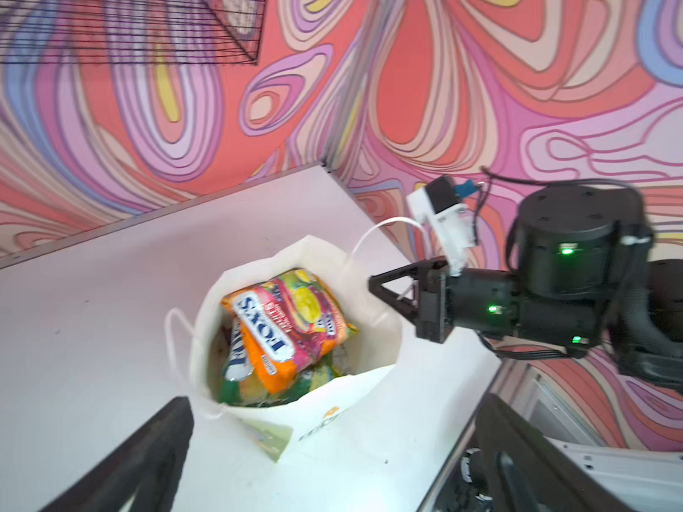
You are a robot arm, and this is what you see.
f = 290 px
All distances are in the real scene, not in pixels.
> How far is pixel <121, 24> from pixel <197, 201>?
roughly 13.5 inches
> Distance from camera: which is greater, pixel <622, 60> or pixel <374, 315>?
pixel <622, 60>
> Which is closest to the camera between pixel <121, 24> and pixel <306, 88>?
pixel <121, 24>
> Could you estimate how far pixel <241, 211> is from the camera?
roughly 27.3 inches
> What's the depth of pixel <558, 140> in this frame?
roughly 20.6 inches
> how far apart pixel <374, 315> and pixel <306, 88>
roughly 22.7 inches
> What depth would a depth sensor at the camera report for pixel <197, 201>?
roughly 26.7 inches
